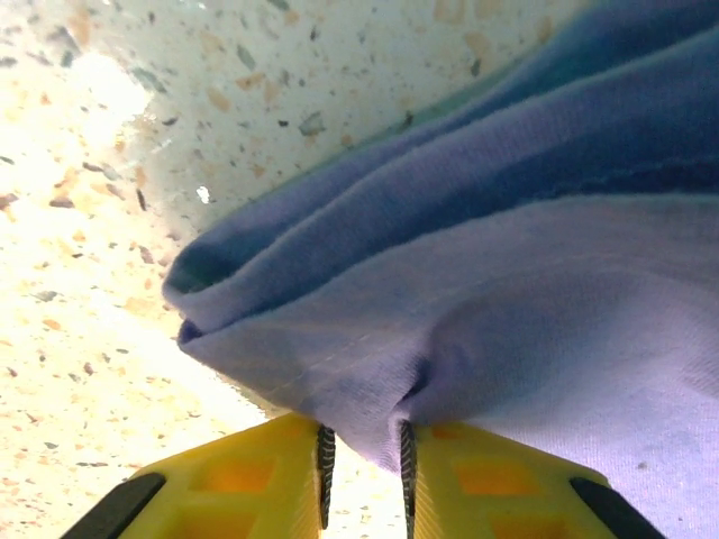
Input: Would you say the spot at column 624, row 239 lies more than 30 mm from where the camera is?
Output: yep
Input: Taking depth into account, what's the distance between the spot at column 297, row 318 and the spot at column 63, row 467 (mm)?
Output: 80 mm
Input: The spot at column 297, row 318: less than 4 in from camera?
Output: yep
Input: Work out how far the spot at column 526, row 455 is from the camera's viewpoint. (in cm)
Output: 6.8 cm
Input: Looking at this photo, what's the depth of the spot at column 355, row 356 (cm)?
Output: 7.5 cm
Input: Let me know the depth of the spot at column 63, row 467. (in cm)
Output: 10.3 cm
